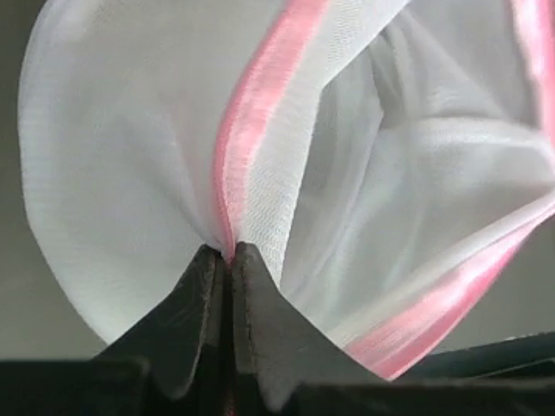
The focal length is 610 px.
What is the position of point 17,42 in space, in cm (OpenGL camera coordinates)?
(-8.2, 5.2, -18.1)

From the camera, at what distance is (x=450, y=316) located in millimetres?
201

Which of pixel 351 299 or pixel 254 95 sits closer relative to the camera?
pixel 254 95

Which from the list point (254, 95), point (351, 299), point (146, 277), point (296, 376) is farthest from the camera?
point (351, 299)

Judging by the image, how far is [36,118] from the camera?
16.8 centimetres

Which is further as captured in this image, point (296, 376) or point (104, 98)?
point (104, 98)

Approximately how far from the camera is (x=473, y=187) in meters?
0.215

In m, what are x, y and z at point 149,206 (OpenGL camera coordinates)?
(-0.034, 0.000, -0.158)

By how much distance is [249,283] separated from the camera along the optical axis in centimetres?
11.4

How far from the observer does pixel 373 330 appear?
0.200 m

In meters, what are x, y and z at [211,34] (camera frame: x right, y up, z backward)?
(-0.019, 0.049, -0.168)

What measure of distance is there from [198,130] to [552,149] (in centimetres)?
13.6

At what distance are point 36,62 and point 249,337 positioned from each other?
121mm

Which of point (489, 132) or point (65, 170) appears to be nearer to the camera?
point (65, 170)

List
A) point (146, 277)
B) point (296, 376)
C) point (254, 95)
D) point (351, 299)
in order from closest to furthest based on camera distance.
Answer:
point (296, 376) → point (254, 95) → point (146, 277) → point (351, 299)

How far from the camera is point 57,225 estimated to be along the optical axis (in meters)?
0.171

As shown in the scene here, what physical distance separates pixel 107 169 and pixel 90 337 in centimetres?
9.6

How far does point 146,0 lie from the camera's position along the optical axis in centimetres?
17.0

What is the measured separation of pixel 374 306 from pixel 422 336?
1.7cm

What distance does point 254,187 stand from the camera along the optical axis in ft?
0.463

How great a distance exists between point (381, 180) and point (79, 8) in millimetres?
114

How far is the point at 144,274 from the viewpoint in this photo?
16.1 centimetres
